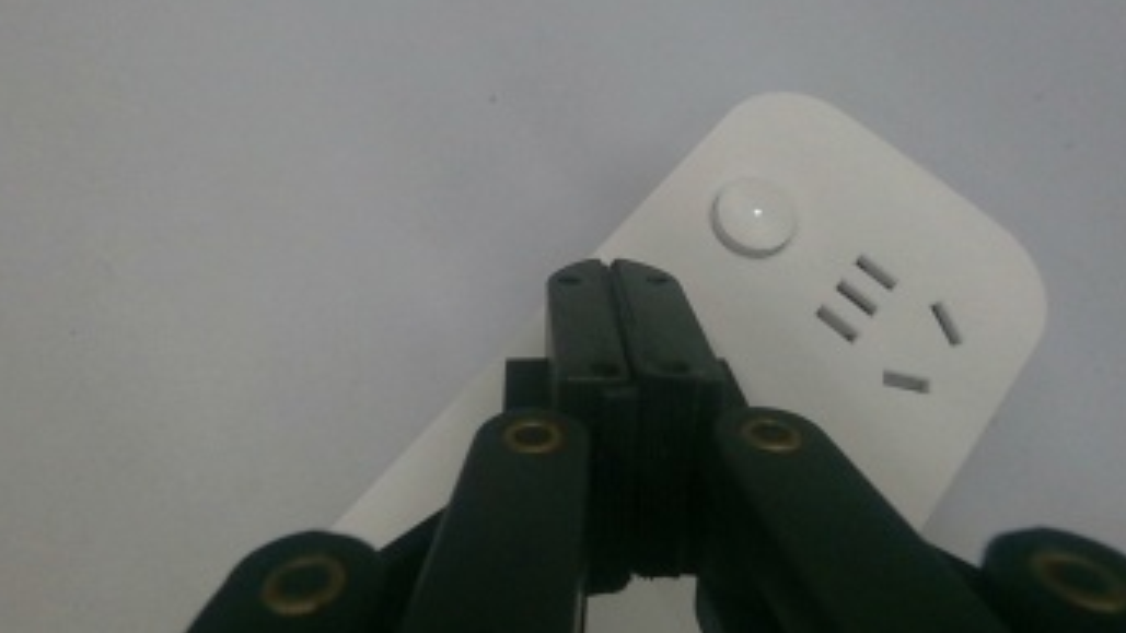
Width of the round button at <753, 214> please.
I'd say 1.4 cm.

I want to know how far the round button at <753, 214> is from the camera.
I'd estimate 12.7 cm.

